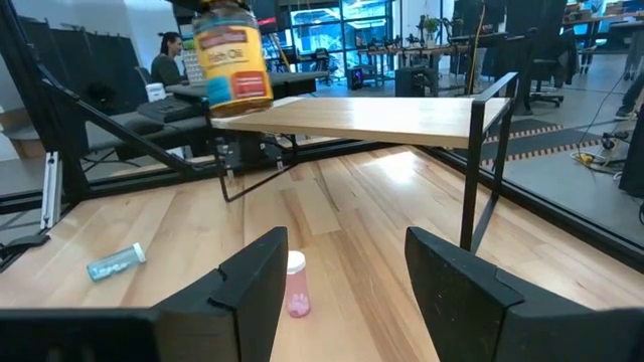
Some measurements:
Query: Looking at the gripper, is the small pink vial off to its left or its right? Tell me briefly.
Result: The small pink vial? left.
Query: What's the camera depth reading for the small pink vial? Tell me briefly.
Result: The depth is 31.1 cm.
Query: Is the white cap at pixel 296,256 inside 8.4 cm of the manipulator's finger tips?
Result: No.
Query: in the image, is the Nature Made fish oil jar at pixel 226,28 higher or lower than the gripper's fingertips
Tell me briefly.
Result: In the image, the Nature Made fish oil jar at pixel 226,28 appears higher than the gripper's fingertips.
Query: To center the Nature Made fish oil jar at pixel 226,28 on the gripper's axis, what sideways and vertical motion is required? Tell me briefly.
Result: You'd move 10.9 cm left and 8.7 cm up.
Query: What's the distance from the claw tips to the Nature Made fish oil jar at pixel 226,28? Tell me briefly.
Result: 31.8 cm, roughly.
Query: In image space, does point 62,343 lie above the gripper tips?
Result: No.
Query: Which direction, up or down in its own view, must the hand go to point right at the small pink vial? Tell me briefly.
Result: Down from the camera's view.
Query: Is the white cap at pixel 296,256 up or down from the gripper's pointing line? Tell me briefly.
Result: Shift down.
